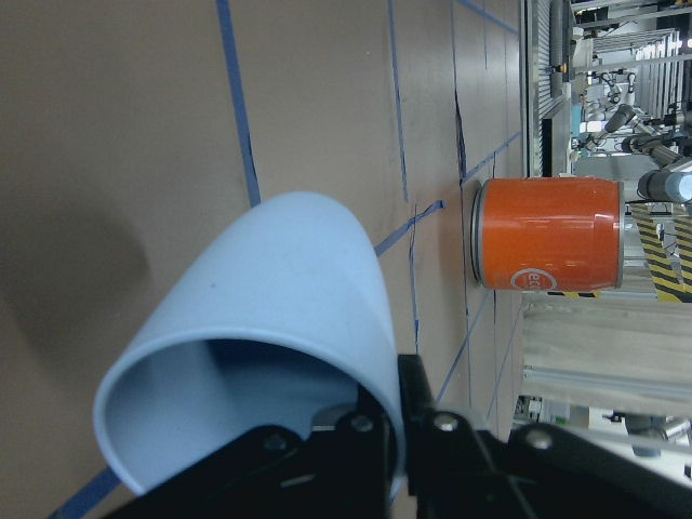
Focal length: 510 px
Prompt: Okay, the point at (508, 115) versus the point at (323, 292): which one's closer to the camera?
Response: The point at (323, 292) is in front.

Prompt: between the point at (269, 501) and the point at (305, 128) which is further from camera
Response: It would be the point at (305, 128).

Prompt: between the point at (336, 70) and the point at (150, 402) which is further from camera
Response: The point at (336, 70) is further.

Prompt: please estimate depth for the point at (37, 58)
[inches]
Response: I'd estimate 6.3 inches.

